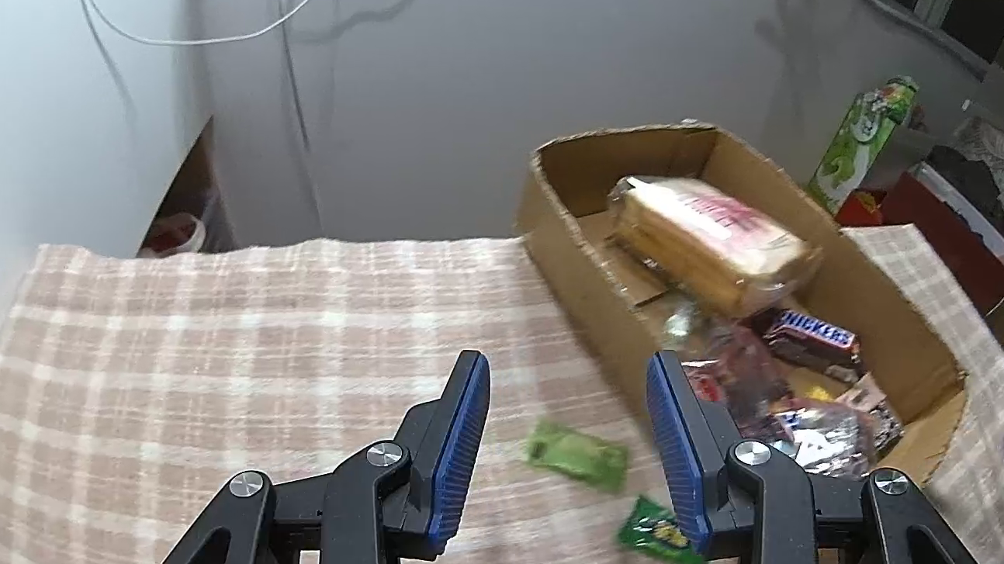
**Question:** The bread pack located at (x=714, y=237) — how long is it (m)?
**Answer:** Around 0.116 metres, longest side.

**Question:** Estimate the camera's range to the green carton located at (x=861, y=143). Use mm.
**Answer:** Somewhere near 779 millimetres.

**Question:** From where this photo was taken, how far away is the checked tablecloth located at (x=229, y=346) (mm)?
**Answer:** It's roughly 189 millimetres from the lens.

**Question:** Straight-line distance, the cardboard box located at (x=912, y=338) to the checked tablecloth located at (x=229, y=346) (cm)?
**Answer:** Around 37.9 centimetres, point to point.

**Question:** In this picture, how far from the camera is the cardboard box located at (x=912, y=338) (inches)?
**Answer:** That's 9.1 inches.

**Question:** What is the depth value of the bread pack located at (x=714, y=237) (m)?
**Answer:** About 0.244 metres.

